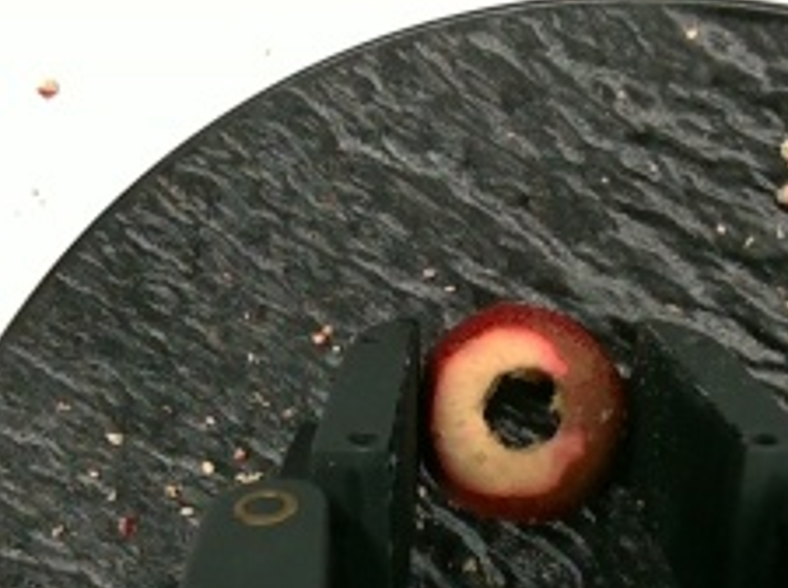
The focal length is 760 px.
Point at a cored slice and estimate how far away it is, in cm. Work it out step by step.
Position in the image: (527, 411)
Edge pixels: (527, 306), (527, 519)
Size in pixels = 519 - 306 = 213 px
Physical size ≈ 2.8 cm
Depth = focal length × physical size / size in pixels = 760 × 2.8 / 213 = 10.0 cm
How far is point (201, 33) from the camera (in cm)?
15.0
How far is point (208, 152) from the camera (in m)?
0.119
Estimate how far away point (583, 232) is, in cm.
11.4
